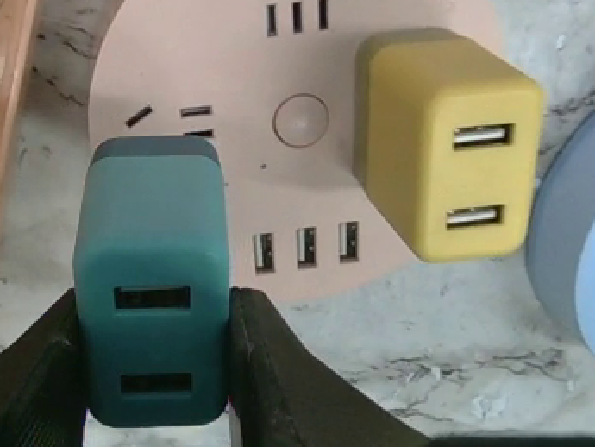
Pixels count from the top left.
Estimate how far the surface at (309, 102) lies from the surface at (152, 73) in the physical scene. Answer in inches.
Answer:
1.6
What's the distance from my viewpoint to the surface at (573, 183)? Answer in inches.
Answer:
9.3
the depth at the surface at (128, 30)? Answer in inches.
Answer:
6.8
